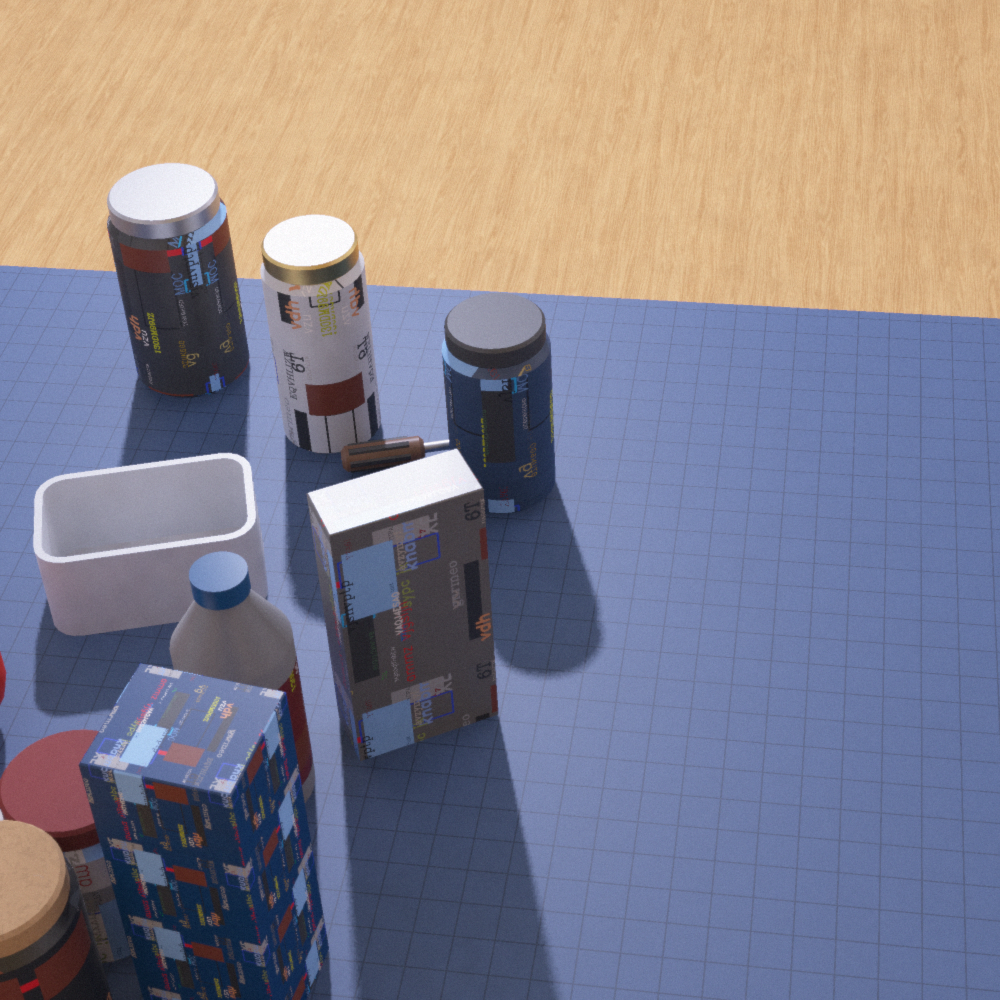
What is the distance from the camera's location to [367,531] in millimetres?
1023

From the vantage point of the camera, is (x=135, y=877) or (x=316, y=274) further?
(x=316, y=274)

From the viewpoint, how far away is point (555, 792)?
43.48 inches

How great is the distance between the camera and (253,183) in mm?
2916

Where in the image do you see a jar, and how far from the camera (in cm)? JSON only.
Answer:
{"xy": [320, 333], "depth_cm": 126.3}

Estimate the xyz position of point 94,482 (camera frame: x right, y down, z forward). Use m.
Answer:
(-0.252, -0.011, 1.238)

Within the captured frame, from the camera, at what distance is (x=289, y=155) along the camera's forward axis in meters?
2.971

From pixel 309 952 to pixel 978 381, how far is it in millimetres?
636

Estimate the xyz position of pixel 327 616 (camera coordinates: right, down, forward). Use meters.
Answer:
(-0.094, 0.064, 1.090)

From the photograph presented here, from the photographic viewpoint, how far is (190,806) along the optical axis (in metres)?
0.872

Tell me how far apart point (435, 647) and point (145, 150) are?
206.1 cm

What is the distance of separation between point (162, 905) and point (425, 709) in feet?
0.770

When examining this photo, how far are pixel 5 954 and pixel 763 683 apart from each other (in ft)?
1.536

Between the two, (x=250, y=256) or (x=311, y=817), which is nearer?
(x=311, y=817)

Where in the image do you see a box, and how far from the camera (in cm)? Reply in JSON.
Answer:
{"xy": [406, 601], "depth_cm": 106.5}

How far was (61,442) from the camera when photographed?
4.456ft

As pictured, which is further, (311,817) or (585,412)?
(585,412)

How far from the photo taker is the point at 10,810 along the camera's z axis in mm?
974

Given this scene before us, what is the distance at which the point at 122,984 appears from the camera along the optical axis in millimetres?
1021
